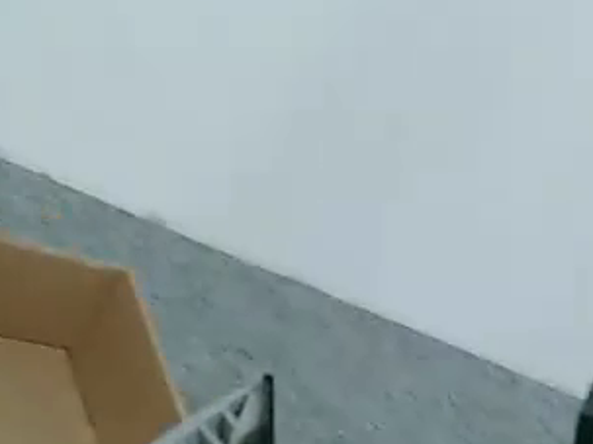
distance camera to the spot at (145, 171) ... 24.7 inches
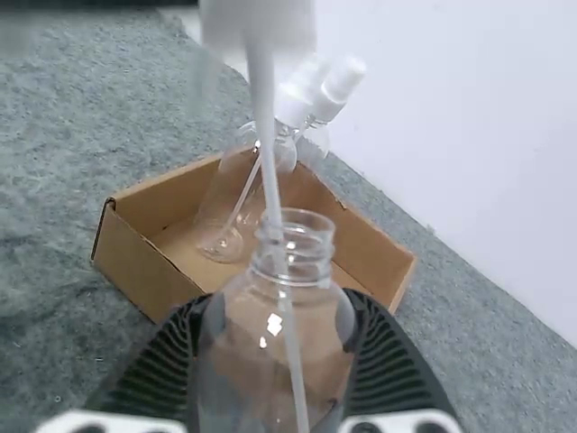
distance camera to the spot at (457, 280) ... 14.1 inches
